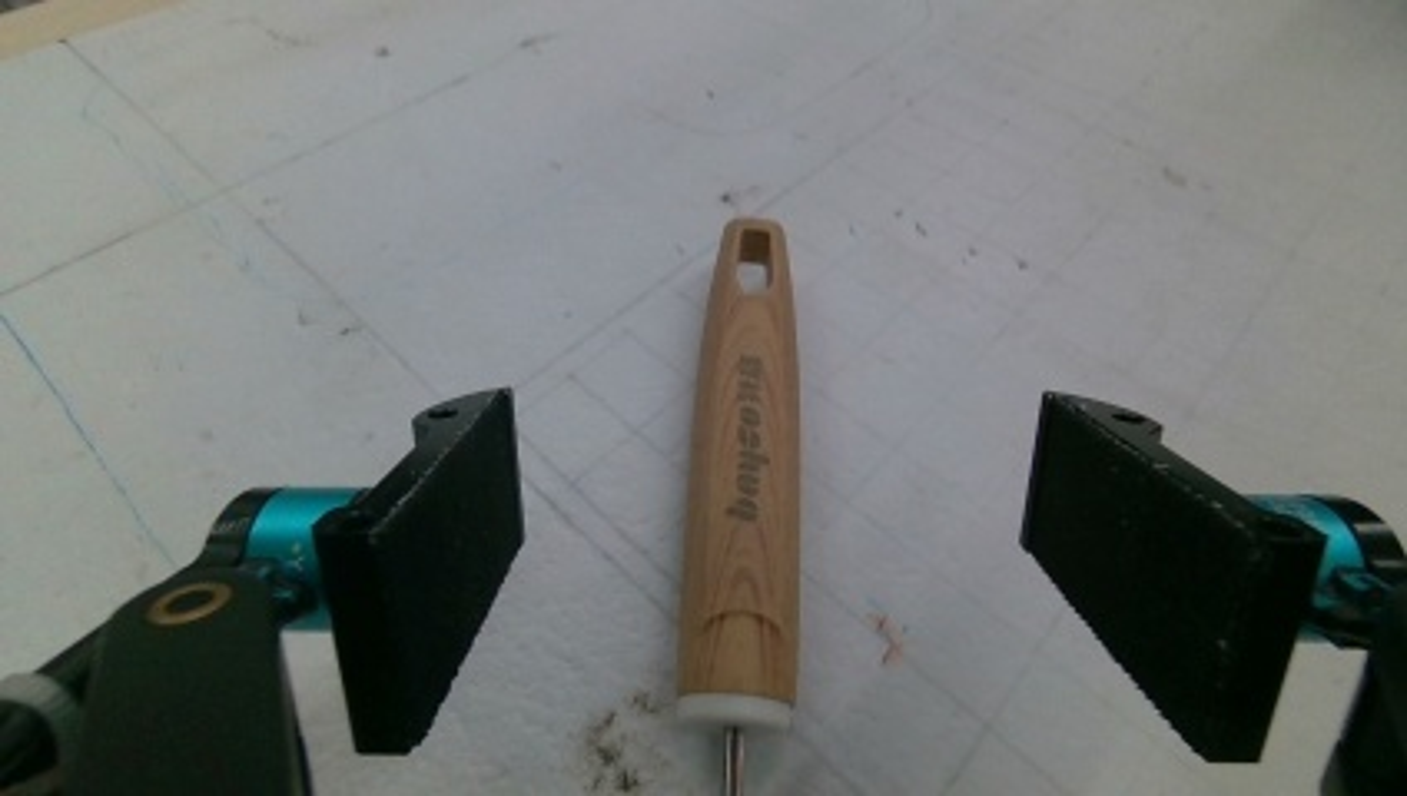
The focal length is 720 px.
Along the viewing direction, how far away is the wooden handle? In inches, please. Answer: 5.1 inches
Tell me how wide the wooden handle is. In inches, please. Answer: 0.9 inches
